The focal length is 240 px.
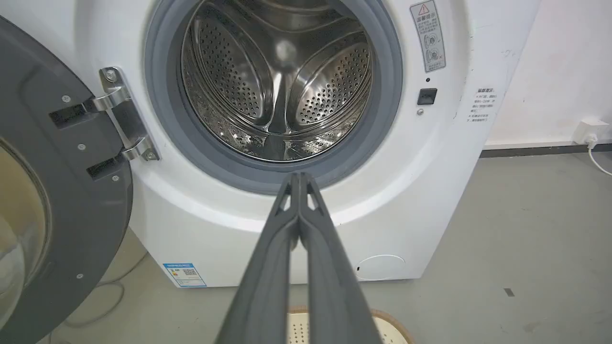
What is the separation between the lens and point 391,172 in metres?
0.392

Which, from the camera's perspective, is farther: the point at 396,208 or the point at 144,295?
the point at 144,295

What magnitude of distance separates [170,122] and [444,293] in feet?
2.289

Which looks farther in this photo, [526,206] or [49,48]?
[526,206]

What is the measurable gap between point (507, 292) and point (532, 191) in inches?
18.73

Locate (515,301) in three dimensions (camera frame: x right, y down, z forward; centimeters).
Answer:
(51.1, 32.5, 53.4)

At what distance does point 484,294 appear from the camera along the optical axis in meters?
0.555

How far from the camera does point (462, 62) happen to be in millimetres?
278

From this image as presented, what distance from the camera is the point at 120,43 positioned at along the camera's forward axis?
10.86 inches

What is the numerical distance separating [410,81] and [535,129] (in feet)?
3.311

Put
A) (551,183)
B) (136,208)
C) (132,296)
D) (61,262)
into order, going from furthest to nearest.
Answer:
(551,183) → (132,296) → (136,208) → (61,262)

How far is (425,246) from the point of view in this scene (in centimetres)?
48.7

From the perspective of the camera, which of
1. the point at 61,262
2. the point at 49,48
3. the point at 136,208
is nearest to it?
the point at 49,48

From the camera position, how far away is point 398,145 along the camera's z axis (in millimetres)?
363

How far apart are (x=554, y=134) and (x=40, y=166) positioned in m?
1.521

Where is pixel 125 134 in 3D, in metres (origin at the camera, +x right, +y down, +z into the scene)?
(-0.265, -0.048, 0.342)

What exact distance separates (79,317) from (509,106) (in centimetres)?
151.4

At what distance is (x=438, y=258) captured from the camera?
642mm

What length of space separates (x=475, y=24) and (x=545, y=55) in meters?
0.842

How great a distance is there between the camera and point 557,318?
1.610 ft

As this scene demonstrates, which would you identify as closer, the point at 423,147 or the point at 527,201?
the point at 423,147

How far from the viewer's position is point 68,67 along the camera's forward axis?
25.7 cm

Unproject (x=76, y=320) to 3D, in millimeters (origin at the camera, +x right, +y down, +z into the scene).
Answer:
(-582, 397, 565)
